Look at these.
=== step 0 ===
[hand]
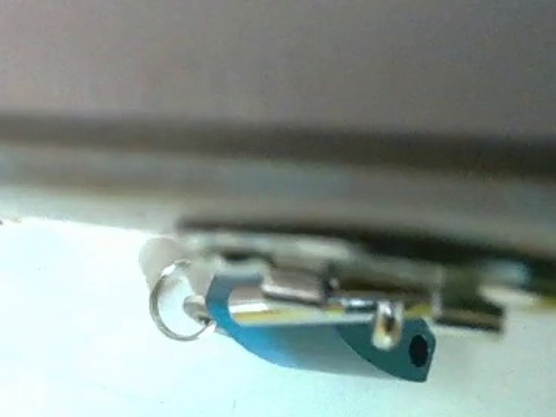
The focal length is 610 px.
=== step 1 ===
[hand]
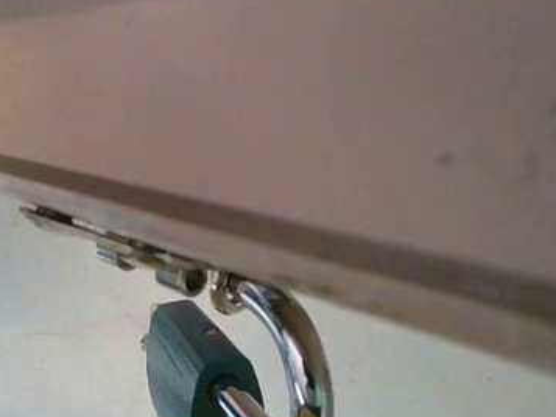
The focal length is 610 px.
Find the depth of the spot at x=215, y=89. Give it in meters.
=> 0.047 meters
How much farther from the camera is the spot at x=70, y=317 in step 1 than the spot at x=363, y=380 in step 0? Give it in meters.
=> 0.080 meters
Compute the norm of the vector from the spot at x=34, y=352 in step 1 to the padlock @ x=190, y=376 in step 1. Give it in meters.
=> 0.133 meters
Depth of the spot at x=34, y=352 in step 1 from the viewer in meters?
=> 0.196 meters
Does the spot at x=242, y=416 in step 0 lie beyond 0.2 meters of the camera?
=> no
